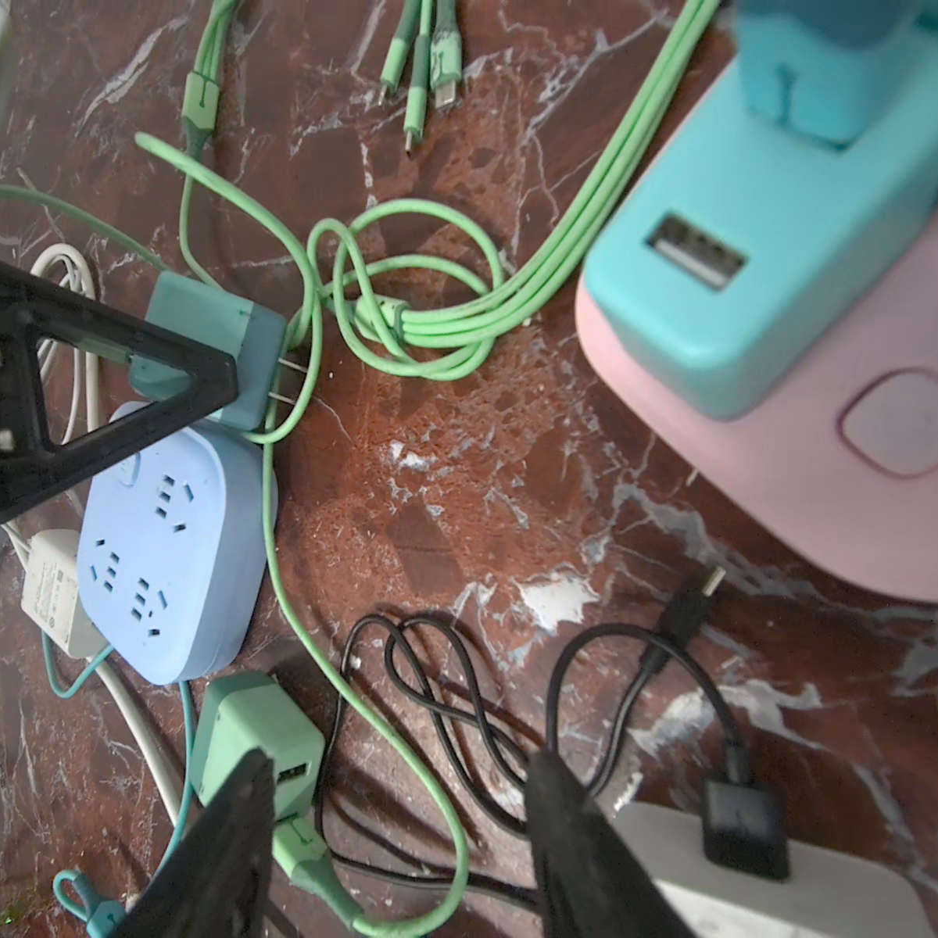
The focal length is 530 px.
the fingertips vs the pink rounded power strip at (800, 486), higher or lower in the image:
Lower
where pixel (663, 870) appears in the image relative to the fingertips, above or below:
Below
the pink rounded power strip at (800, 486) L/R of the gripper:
Right
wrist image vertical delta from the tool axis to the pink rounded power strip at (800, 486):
Up: 1.6 inches
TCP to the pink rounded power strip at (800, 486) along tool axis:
0.9 inches
